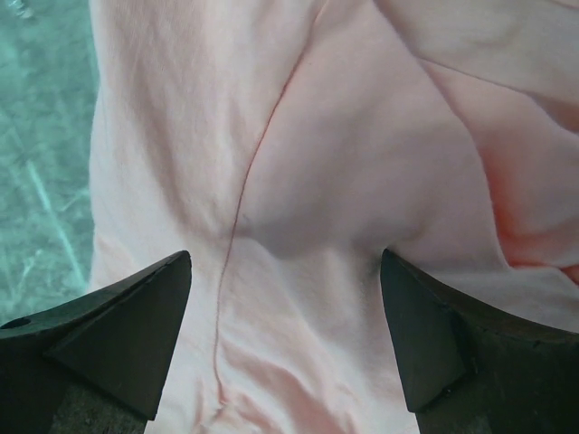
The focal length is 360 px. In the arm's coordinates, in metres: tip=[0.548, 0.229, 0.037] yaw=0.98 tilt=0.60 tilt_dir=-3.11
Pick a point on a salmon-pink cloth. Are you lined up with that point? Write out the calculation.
Salmon-pink cloth: pixel (284, 140)
Going straight down, the gripper lands at: (288, 253)
Error right in the picture ≈ 0.000 m
Error up in the picture ≈ 0.048 m
Picture right, in the arm's axes = (cos(yaw), sin(yaw)) = (cos(0.98), sin(0.98)) = (0.557, 0.830)
Picture up, in the arm's axes = (-sin(yaw), cos(yaw)) = (-0.830, 0.557)
Move = error right × picture right + error up × picture up = 0.000 × (0.557, 0.830) + 0.048 × (-0.830, 0.557) = (-0.040, 0.027) m
Target = tip + move = (0.548, 0.229) + (-0.040, 0.027) = (0.508, 0.256) m
Length of the move = √((-0.040)² + 0.027²) = 0.048 m
Lined up (within 0.02 m)? 0.048 ≥ 0.02, so no
